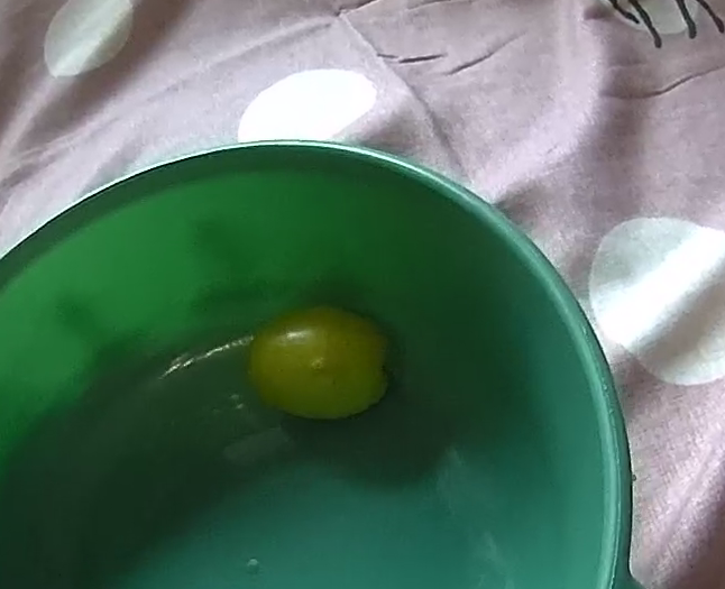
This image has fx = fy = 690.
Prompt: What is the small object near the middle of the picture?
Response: It is a small, rounded yellow-green item that looks like a piece of fruit, possibly a grape or a small tomato.

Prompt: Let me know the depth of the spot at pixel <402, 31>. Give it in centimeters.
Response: 34.0 cm

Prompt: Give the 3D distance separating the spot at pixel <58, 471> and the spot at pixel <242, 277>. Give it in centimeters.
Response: 9.3 cm

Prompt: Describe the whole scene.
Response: A green, round container that looks like a plastic bowl sits on a pale pinkish-purple cloth with large white spots. Inside it is a single shiny yellow-green item that looks like a fruit. Light falls unevenly across the scene, leaving part of the container in shadow.

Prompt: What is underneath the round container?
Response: A cloth with white spots

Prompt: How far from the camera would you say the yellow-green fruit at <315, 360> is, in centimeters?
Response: 20.4 cm

